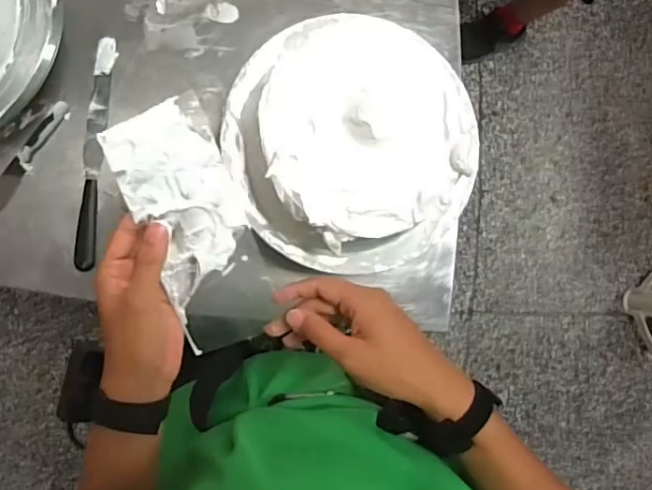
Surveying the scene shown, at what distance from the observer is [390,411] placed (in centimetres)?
48.3

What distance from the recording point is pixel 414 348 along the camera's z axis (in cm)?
42.8

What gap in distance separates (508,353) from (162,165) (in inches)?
53.54

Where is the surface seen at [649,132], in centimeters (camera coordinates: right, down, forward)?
(102.5, -30.1, 155.8)

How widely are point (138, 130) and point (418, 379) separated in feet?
0.908

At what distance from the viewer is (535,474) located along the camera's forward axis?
0.415 m

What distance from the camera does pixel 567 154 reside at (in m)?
1.539

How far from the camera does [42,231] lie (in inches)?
27.52

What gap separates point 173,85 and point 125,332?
0.420 m

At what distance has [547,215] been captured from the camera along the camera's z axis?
1547mm

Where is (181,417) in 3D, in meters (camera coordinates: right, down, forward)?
(-0.137, 0.175, 0.545)

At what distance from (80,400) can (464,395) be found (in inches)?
11.76

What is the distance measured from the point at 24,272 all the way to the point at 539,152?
53.06 inches

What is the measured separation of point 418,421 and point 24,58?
56.8 centimetres

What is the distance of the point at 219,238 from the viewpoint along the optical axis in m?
0.432

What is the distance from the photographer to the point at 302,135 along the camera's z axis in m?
0.522

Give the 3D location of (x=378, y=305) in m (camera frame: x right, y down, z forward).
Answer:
(0.041, 0.046, 0.439)

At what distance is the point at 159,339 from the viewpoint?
419 millimetres
